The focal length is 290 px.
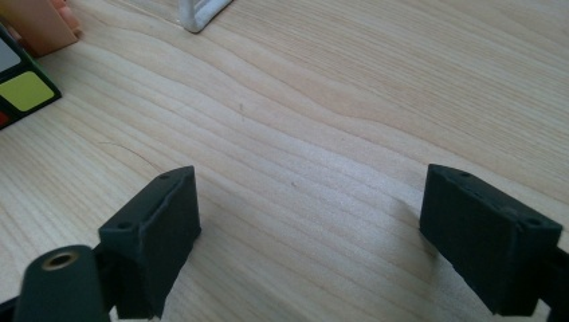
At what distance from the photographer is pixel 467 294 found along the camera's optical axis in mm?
92

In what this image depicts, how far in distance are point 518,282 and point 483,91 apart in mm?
103

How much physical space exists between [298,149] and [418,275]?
0.061 m

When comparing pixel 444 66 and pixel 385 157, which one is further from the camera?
pixel 444 66

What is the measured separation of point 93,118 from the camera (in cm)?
12.5

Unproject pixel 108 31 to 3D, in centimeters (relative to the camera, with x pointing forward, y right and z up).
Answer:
(15.3, -9.3, 6.9)

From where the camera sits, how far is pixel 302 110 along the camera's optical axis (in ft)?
0.420

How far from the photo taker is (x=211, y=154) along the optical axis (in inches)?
4.60

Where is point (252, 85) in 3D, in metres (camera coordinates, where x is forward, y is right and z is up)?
(0.135, -0.014, 0.035)

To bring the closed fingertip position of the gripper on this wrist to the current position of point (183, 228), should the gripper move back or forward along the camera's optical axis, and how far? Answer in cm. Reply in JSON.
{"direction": "back", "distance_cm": 3.7}

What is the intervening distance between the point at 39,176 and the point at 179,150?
2.10 inches

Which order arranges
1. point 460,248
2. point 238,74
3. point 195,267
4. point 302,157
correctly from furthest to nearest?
point 238,74, point 302,157, point 195,267, point 460,248

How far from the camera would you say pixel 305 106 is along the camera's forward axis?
0.129 m

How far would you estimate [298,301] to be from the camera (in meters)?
0.091

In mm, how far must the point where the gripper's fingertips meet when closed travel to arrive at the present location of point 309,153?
11

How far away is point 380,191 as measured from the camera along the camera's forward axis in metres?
0.109

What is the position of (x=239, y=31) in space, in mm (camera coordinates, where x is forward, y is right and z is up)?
(154, -24, 69)

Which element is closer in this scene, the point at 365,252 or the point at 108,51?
the point at 365,252

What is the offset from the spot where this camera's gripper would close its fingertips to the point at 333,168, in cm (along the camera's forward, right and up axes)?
(0.2, 1.0, 0.4)

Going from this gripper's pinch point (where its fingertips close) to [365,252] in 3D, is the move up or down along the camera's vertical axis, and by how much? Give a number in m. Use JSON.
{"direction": "down", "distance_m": 0.024}

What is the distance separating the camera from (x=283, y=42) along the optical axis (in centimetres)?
15.0

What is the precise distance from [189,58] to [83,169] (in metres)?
0.070

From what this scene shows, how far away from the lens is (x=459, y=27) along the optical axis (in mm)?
156

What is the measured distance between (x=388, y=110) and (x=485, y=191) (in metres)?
0.066

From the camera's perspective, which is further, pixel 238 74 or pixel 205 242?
pixel 238 74

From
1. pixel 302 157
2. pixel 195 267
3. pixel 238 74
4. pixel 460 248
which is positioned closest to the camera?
pixel 460 248
